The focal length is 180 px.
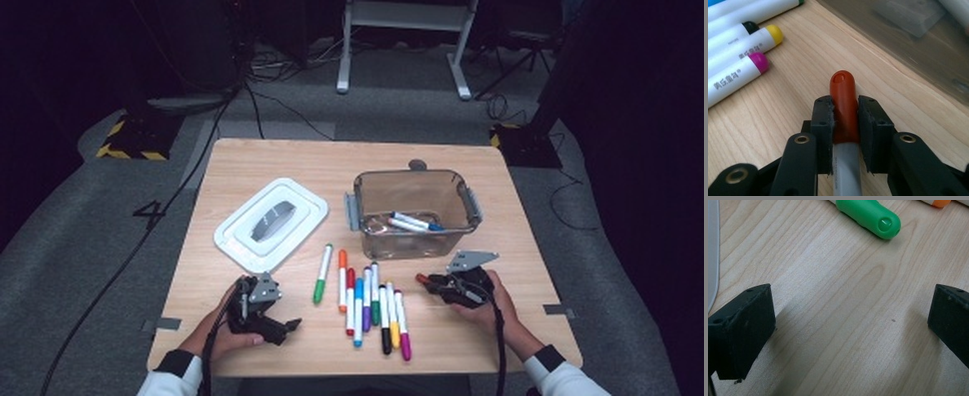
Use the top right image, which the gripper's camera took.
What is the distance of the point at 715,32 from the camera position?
12.5 centimetres

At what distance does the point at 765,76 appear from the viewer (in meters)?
0.13

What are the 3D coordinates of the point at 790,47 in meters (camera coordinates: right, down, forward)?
(-0.038, -0.040, 0.139)

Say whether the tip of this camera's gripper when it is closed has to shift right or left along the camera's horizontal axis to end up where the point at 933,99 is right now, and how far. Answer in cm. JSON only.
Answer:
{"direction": "right", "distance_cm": 6.1}

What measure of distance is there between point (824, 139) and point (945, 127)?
86 mm

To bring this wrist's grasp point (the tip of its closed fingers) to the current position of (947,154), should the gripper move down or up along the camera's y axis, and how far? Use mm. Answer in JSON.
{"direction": "down", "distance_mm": 27}

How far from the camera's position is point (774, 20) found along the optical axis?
5.95 inches

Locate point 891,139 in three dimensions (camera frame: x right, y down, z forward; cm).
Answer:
(2.1, 1.6, 7.1)

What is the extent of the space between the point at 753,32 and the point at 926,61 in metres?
0.13

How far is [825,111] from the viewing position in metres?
0.08

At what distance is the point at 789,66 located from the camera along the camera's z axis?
13.1 centimetres

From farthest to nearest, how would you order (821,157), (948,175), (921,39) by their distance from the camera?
1. (921,39)
2. (821,157)
3. (948,175)

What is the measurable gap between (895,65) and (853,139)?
0.07 meters

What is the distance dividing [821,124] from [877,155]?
26 mm

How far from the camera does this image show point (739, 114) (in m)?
0.11

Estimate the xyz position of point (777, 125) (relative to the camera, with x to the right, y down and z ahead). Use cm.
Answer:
(-3.9, 1.7, 11.1)

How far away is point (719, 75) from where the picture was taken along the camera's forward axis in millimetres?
108

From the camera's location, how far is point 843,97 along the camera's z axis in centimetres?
9.3

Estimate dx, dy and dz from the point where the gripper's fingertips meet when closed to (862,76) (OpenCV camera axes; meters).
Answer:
(0.014, -0.022, 0.017)

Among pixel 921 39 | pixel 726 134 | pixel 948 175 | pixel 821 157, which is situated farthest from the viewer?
pixel 921 39

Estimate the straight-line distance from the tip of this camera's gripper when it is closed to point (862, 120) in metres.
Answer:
0.03

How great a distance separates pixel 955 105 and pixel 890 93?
0.04 meters

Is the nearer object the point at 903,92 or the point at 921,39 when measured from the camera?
the point at 903,92

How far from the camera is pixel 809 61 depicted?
134 millimetres

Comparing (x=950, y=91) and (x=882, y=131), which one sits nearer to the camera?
(x=882, y=131)

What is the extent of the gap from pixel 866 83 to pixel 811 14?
0.270 feet

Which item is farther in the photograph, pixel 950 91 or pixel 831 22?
pixel 831 22
